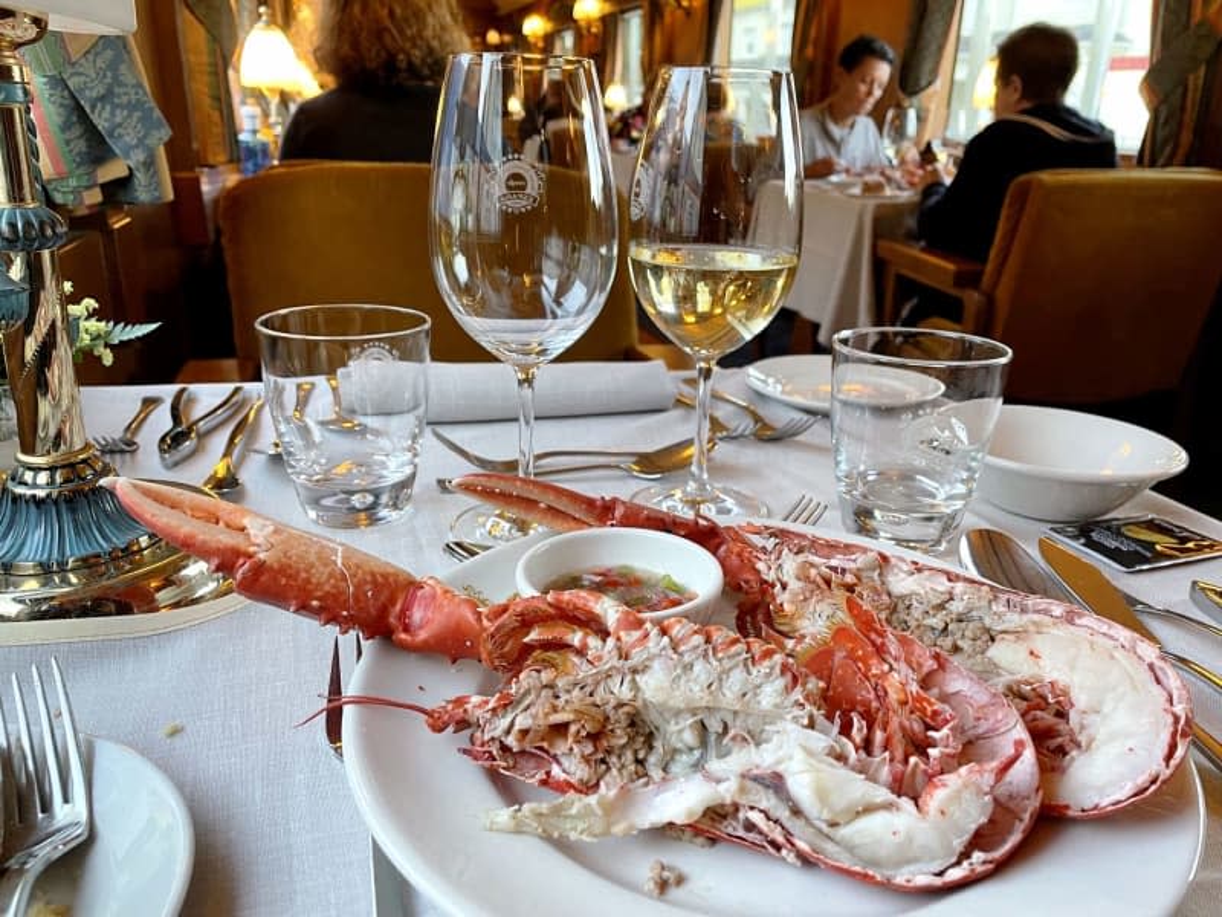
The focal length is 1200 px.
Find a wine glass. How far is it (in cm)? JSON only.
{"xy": [521, 219], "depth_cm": 53.8}
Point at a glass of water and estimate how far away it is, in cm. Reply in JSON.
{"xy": [912, 428], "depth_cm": 58.4}
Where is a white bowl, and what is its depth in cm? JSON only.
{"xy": [1071, 463], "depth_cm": 65.3}
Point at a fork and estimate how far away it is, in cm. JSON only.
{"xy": [756, 417], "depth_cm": 75.6}
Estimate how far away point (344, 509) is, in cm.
59.7
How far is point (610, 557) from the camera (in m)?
0.501
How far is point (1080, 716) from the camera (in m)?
0.410
